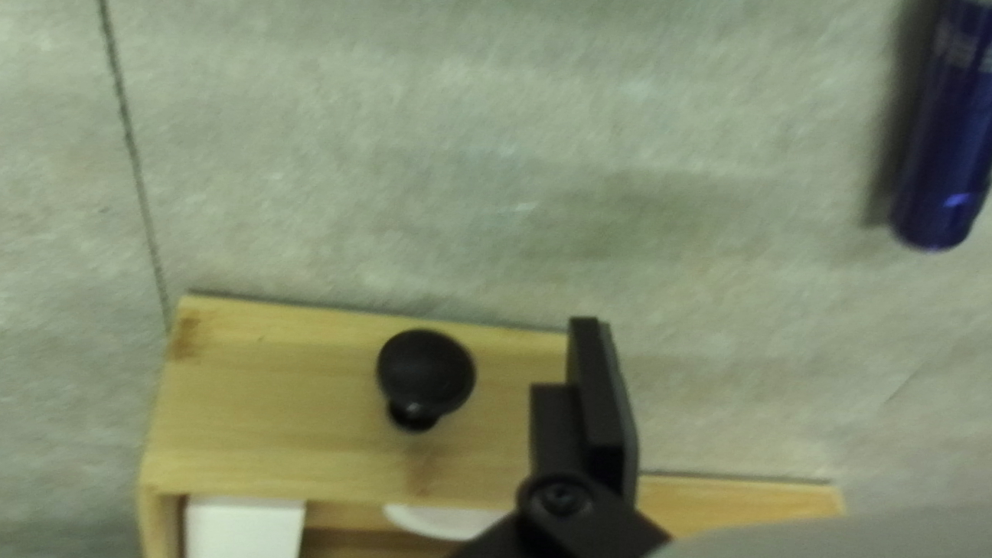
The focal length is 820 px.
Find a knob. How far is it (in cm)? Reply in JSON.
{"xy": [423, 366], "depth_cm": 24.8}
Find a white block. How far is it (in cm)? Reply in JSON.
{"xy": [244, 530], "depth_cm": 29.7}
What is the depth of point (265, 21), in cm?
20.1
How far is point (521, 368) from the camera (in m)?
0.29
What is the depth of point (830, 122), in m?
0.24
